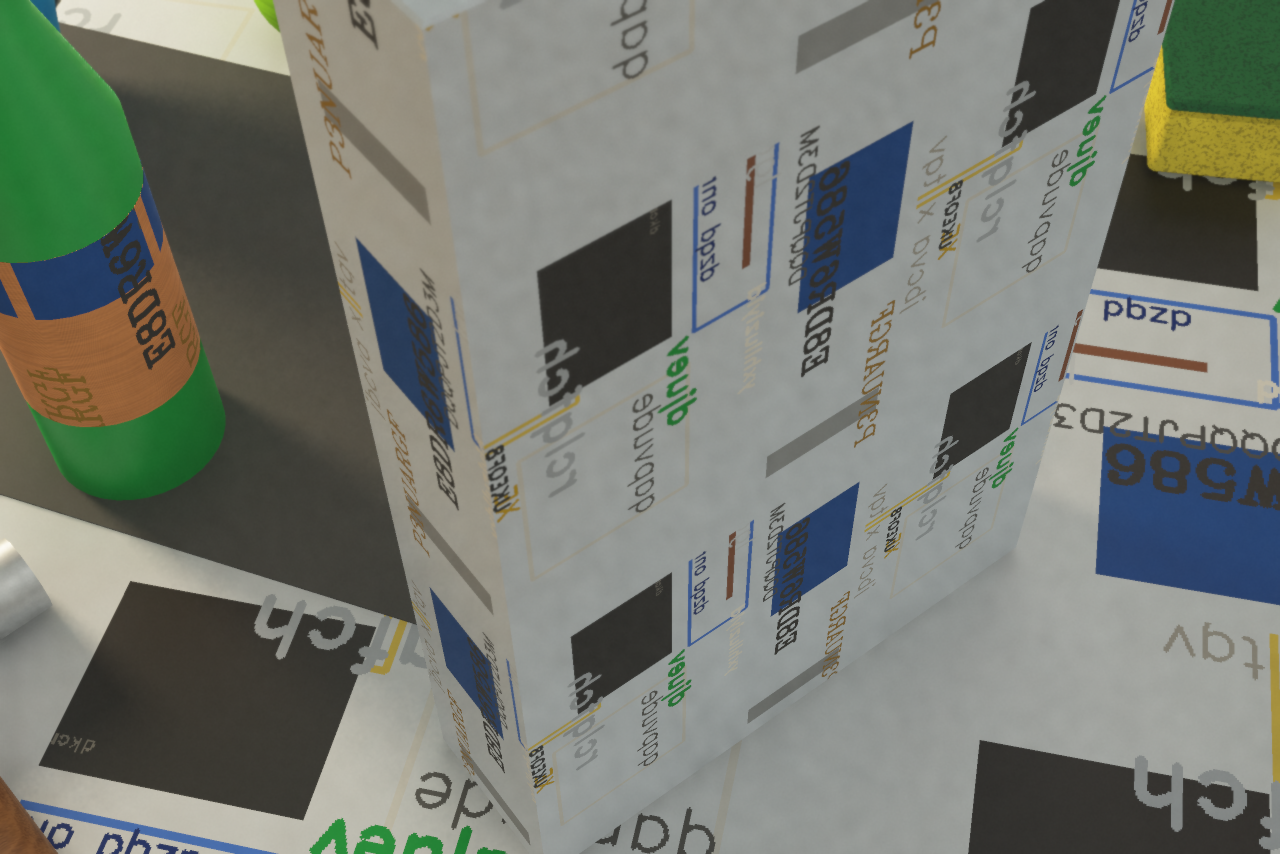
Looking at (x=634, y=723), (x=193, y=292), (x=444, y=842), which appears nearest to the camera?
(x=634, y=723)

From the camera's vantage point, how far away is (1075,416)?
57.1 centimetres

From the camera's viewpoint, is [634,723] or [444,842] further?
[444,842]

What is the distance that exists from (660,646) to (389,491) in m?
0.081

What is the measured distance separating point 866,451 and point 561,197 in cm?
16.4

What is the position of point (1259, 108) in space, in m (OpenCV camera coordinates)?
(0.236, -0.121, 0.617)

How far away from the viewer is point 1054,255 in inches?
16.24

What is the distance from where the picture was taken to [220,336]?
23.65 inches

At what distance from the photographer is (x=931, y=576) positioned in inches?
19.86

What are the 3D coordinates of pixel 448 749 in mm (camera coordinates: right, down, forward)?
(-58, 98, 493)

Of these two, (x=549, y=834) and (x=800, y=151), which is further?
(x=549, y=834)

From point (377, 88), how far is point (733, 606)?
0.206 m

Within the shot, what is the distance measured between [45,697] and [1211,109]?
469 mm

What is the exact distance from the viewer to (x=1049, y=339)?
0.444 meters

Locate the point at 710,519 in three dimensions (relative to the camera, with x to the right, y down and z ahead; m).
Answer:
(0.017, 0.022, 0.388)

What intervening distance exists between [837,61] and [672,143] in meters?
0.039

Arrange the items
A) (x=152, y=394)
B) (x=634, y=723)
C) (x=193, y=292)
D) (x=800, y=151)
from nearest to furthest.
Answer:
(x=800, y=151) → (x=634, y=723) → (x=152, y=394) → (x=193, y=292)

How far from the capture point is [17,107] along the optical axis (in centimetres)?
43.5

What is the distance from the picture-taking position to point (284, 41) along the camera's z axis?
29.0 cm

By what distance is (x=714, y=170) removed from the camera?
0.300 meters

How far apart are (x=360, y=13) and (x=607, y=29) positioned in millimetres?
39

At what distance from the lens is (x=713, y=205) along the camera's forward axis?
1.007 ft
